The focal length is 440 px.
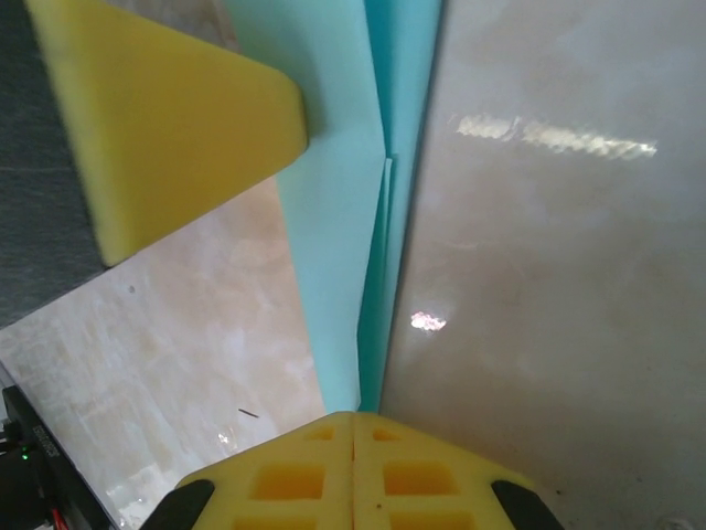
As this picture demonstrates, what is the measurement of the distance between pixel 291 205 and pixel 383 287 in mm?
28

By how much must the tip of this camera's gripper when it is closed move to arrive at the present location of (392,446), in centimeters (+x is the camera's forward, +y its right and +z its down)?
(-1.9, 0.6, -0.5)

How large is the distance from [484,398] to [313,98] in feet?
0.21

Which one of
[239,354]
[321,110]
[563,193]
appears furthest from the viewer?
[239,354]

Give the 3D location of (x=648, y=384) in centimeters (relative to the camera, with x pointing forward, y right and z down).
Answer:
(6.1, 4.2, 1.6)

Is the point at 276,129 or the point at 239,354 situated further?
the point at 239,354

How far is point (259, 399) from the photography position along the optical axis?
0.412 ft

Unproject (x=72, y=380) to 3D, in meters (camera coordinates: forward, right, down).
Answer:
(0.253, -0.166, 0.065)

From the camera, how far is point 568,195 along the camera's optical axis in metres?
0.06

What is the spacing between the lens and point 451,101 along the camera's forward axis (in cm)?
7.1

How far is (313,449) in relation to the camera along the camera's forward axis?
73 millimetres

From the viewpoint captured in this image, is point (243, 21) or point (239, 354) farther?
point (239, 354)

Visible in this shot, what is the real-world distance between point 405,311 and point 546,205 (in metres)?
0.03

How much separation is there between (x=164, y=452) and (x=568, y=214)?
7.25 inches

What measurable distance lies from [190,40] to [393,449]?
0.229 feet

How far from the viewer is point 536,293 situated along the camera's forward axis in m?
0.07

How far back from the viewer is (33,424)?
325 millimetres

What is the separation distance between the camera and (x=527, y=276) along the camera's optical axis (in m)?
0.07

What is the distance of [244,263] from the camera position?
11.6 cm

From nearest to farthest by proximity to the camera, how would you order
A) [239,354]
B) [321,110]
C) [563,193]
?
[563,193] → [321,110] → [239,354]

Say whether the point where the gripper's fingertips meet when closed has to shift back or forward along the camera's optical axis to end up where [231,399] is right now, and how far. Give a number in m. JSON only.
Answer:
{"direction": "forward", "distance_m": 0.043}

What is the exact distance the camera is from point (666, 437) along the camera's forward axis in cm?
6.1

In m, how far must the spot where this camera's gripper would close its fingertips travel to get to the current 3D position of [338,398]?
0.01

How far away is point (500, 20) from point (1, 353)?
1.558 ft

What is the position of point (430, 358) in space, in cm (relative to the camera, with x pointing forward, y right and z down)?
(8.4, 1.5, 1.7)

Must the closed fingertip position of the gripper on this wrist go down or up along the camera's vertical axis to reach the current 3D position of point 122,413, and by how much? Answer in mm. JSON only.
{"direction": "down", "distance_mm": 34}

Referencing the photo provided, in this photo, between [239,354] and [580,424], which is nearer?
[580,424]
